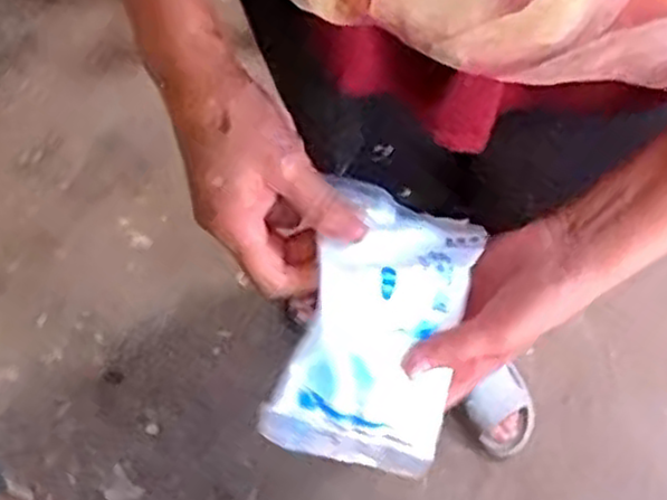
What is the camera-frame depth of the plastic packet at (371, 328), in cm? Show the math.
Edges: (416, 211), (336, 462)
Actual span parallel to the image plane ≈ 15.6 cm
Apparent span = √((416 − 336)² + (462 − 211)²) = 263 px
Focal length ≈ 840 px
Distance from the camera = focal length × actual span / apparent span = 840 × 15.6 / 263 = 49.8 cm
